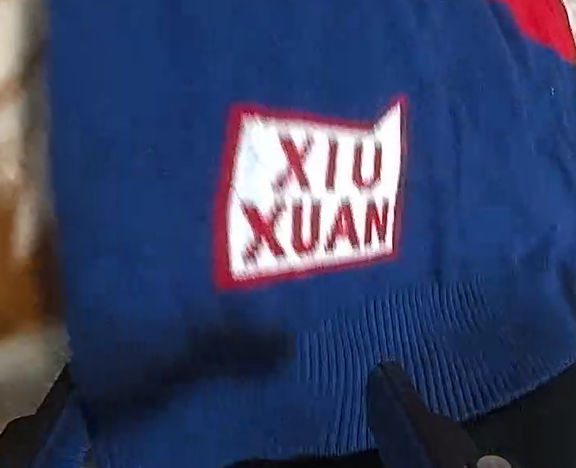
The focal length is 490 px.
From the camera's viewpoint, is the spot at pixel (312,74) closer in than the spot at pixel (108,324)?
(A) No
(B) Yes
A
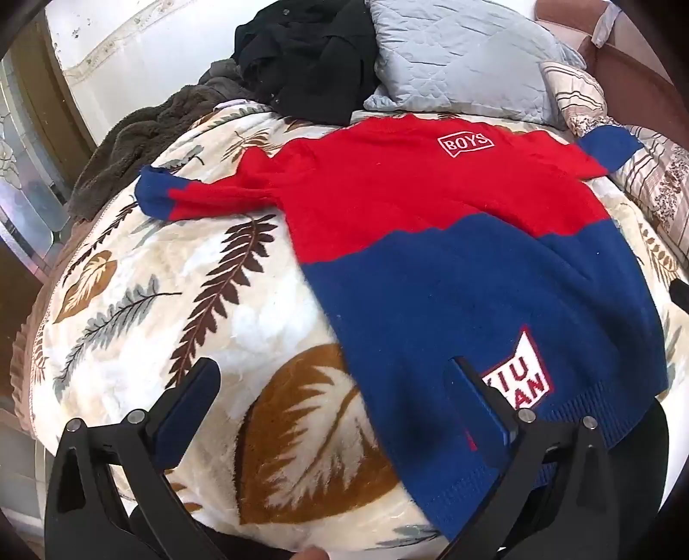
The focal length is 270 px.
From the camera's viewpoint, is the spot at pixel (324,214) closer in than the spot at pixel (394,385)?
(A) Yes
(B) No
B
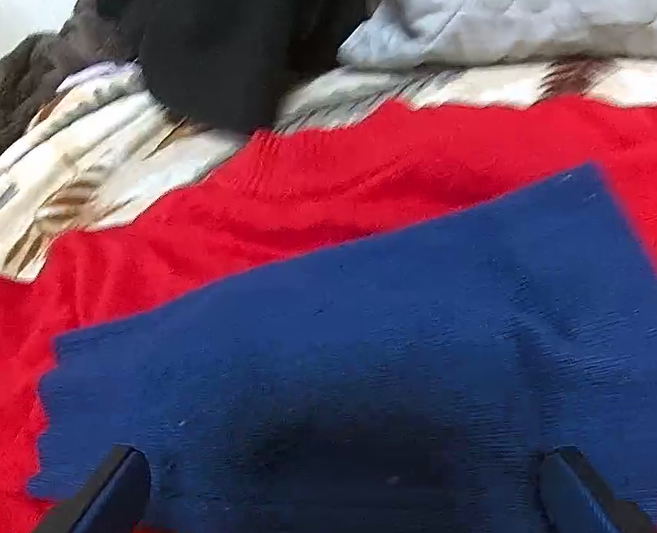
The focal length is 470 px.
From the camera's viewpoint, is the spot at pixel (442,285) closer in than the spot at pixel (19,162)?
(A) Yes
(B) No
A
